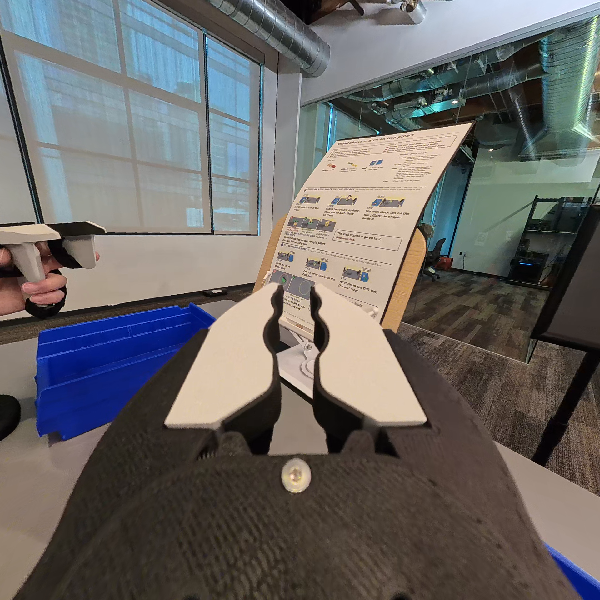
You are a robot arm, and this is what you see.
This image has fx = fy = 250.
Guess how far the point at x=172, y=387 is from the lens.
2.9 in
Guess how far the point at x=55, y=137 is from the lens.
82.5 in
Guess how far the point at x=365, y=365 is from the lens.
3.1 in
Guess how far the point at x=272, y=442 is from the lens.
15.5 in
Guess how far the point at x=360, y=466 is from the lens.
2.0 in
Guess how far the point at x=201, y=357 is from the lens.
3.3 in
